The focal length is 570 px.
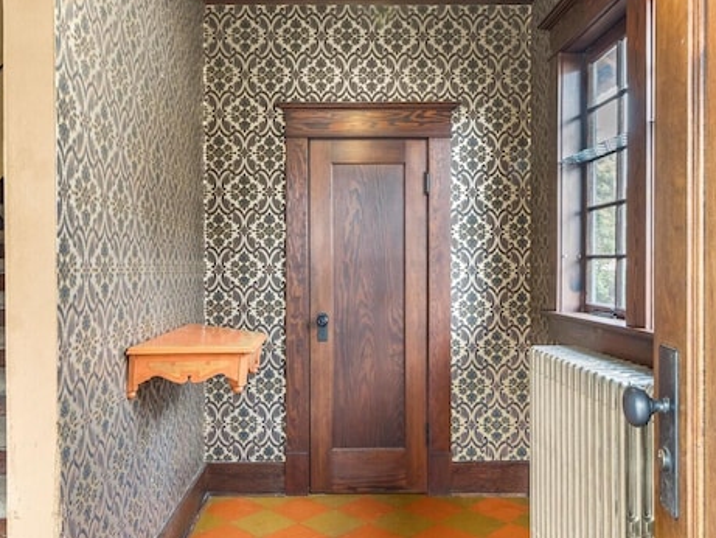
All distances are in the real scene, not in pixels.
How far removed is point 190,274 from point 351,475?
152 centimetres

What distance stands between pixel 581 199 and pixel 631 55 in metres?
0.89

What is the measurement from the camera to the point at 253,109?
3.37 meters

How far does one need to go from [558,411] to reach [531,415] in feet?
1.11

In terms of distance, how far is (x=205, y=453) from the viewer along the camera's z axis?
3.35m

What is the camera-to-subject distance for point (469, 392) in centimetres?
344

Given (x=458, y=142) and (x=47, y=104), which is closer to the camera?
(x=47, y=104)

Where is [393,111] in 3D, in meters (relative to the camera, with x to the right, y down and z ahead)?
(0.21, -0.93, 3.37)

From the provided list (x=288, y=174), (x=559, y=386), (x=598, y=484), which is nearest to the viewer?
(x=598, y=484)

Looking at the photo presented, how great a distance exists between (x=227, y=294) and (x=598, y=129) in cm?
220

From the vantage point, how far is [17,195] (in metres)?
1.49

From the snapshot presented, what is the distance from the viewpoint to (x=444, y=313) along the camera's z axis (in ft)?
11.1

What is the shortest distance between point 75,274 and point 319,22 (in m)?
2.38

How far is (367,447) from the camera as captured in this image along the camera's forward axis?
11.1 ft

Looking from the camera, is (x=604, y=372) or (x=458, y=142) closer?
(x=604, y=372)

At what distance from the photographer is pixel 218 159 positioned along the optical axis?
3361 millimetres

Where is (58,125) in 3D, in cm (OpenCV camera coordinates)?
(-82, -39, 152)

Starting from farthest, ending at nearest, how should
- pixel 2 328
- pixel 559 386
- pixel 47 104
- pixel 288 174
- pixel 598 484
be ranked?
pixel 288 174 → pixel 2 328 → pixel 559 386 → pixel 598 484 → pixel 47 104

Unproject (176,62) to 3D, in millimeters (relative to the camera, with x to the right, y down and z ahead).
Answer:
(-893, -1009, 2752)

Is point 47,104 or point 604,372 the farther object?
point 604,372

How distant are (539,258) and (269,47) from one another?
2022mm

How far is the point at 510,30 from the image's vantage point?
3.44 m

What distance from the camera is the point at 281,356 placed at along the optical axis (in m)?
3.38
